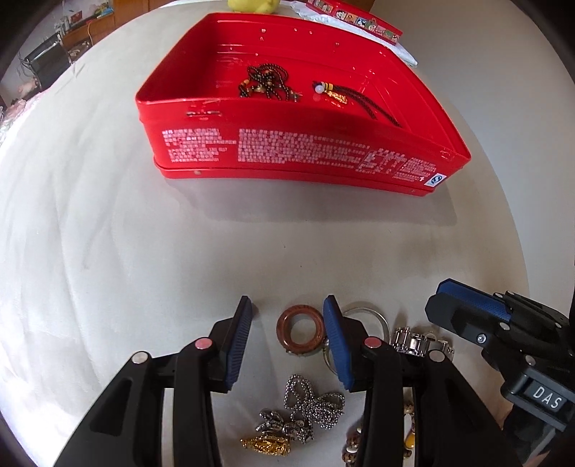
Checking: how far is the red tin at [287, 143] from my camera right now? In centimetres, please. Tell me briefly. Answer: Roughly 11.8cm.
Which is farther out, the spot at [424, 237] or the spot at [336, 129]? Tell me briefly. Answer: Probably the spot at [424, 237].
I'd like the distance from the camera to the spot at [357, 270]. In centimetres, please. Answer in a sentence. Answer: I'd estimate 14.5cm.
